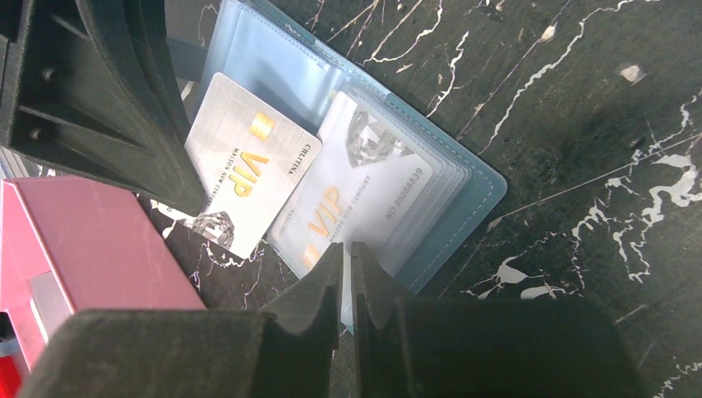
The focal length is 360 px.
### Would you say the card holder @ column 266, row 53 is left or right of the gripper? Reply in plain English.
Aligning the TCP with the card holder @ column 266, row 53 requires a shift to the left.

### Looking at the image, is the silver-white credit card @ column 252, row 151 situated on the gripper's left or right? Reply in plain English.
With respect to the fingers, the silver-white credit card @ column 252, row 151 is located on the left.

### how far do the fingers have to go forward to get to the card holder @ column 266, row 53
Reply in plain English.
Along where the gripper points, the separation between its tips and the card holder @ column 266, row 53 is 79 millimeters.

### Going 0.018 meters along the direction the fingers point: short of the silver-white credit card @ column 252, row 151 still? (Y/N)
Y

